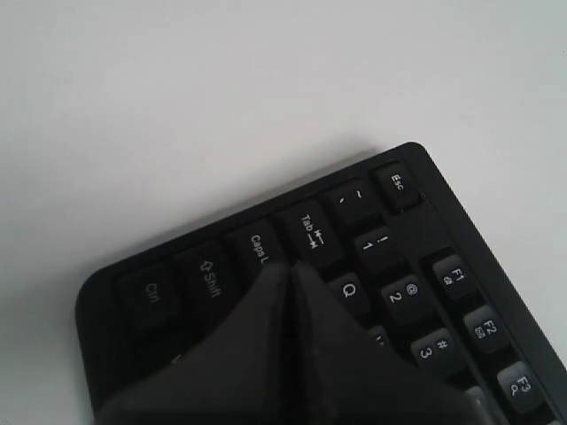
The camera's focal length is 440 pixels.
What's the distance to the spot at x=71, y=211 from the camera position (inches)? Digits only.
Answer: 6.6
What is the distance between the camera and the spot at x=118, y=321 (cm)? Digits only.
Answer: 14.1
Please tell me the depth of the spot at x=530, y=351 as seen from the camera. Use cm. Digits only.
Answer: 14.4
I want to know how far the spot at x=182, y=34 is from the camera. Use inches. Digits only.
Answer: 8.1
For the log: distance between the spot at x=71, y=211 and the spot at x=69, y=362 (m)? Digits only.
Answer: 0.055
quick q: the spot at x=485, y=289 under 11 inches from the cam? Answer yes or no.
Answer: yes
